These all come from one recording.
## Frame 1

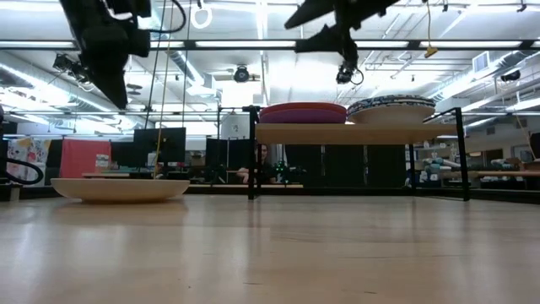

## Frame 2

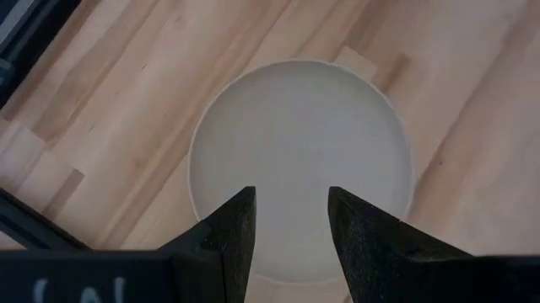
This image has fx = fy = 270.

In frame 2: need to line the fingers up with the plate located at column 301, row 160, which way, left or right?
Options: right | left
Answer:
right
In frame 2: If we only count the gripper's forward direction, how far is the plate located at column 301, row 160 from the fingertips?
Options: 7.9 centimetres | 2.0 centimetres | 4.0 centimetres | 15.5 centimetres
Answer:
15.5 centimetres
